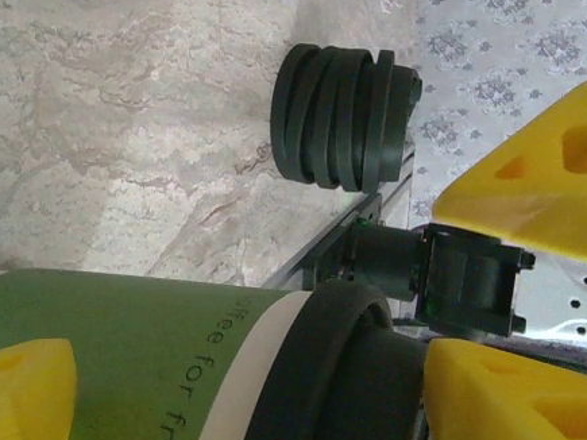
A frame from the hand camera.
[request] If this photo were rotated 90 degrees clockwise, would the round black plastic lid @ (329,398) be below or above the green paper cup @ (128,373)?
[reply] Below
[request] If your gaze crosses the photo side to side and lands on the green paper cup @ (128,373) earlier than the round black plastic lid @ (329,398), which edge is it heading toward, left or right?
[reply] Right
